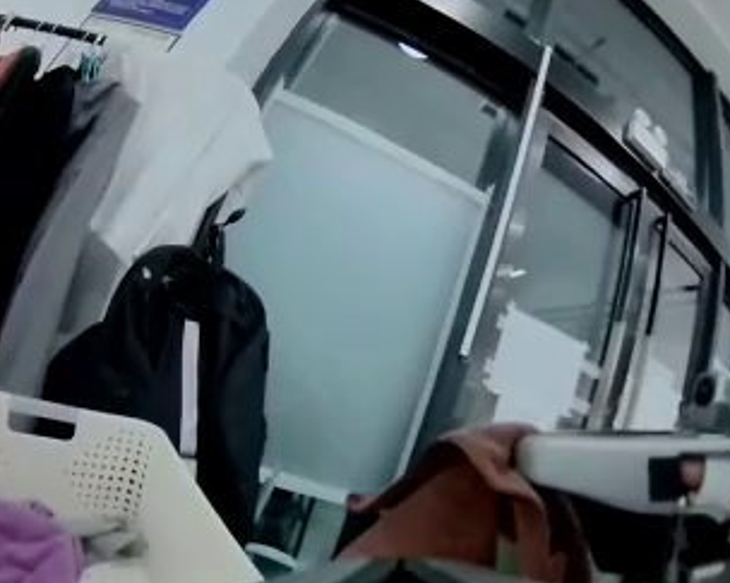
### What distance is the point at (584, 291) from the camera at (cm)? A rough figure will do.
145 cm

### what is distance of the point at (507, 553) to the camera
(in cm) A rough figure will do.
13 cm

### How much distance separates the camera from the point at (486, 493) (cm)? A rough figure will do.
14 cm

